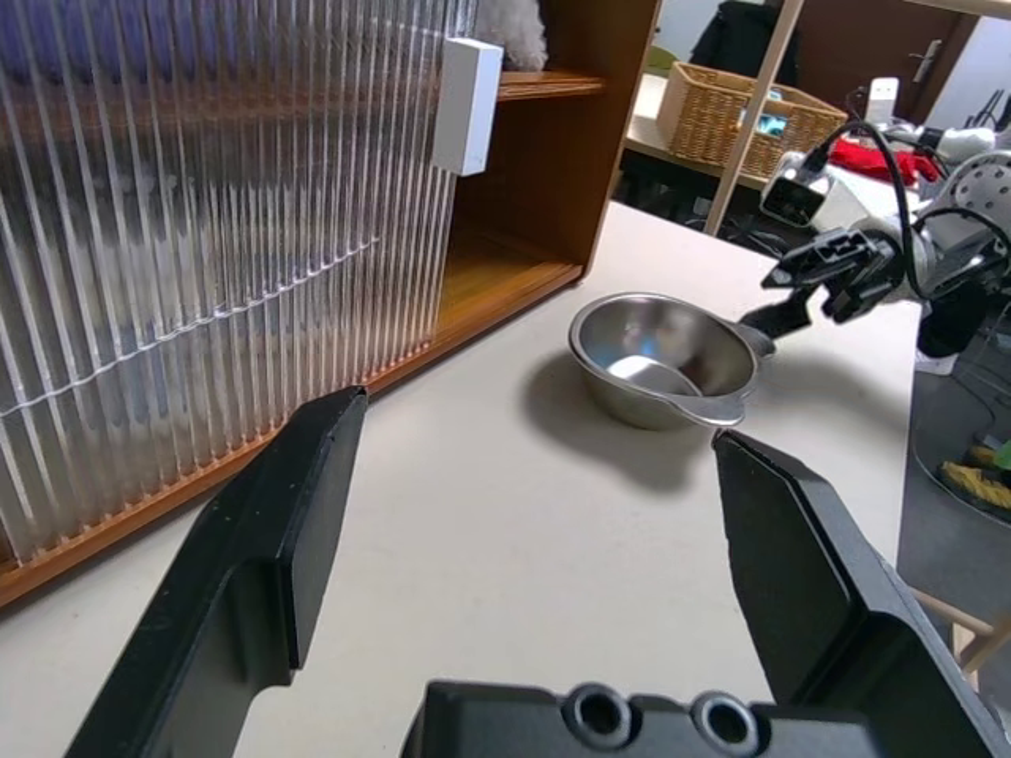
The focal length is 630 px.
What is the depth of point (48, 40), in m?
0.155
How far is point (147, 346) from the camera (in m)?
0.218
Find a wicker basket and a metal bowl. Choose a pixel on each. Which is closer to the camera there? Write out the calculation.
Wicker basket: pixel (703, 103), depth: about 104.4 cm
Metal bowl: pixel (665, 363), depth: about 43.9 cm
Depths: 43.9 < 104.4
Closer: metal bowl
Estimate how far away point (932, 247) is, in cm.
41.7
